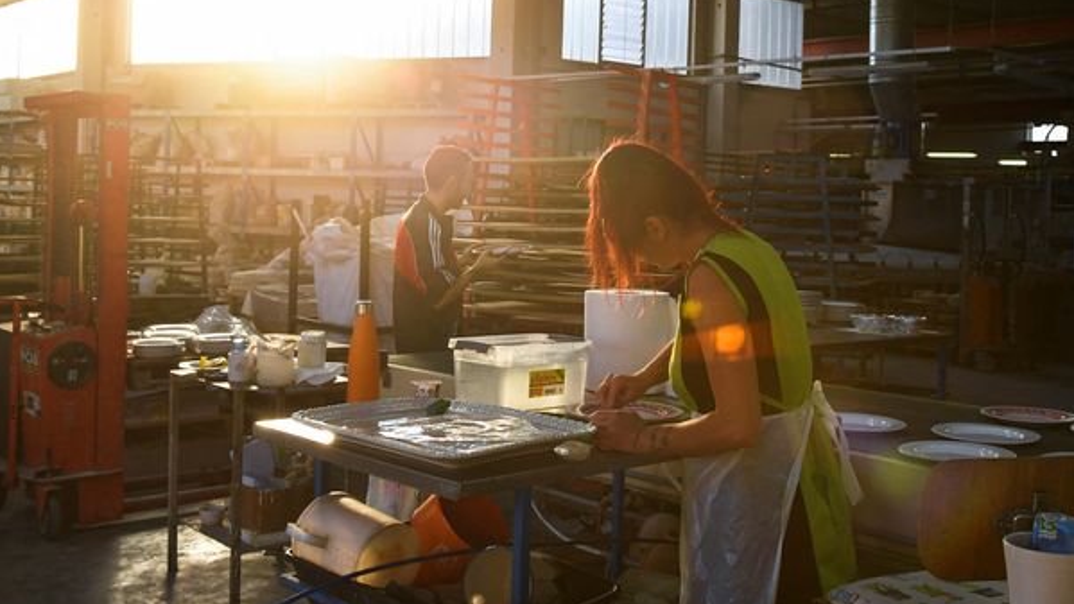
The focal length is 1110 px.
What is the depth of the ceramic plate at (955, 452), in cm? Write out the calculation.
Edge pixels: (897, 452), (1013, 452)
Physical size ≈ 30.1 cm
Size in the image = 1013 − 897 = 116 px
Distance = focal length × physical size ÷ size in the image = 1110 × 30.1 ÷ 116 = 288.0 cm
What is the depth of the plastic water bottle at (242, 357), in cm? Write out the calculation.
Edge pixels: (240, 336), (240, 384)
Physical size ≈ 16.8 cm
Size in the image = 384 − 336 = 48 px
Distance = focal length × physical size ÷ size in the image = 1110 × 16.8 ÷ 48 = 388.5 cm
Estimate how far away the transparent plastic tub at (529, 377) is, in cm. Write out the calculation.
Edge pixels: (453, 367), (587, 374)
Physical size ≈ 34.8 cm
Size in the image = √((587 − 453)² + (374 − 367)²) = 134 px
Distance = focal length × physical size ÷ size in the image = 1110 × 34.8 ÷ 134 = 288.3 cm
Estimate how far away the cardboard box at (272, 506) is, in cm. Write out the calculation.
Edge pixels: (240, 497), (313, 497)
Physical size ≈ 27.7 cm
Size in the image = 313 − 240 = 73 px
Distance = focal length × physical size ÷ size in the image = 1110 × 27.7 ÷ 73 = 421.2 cm
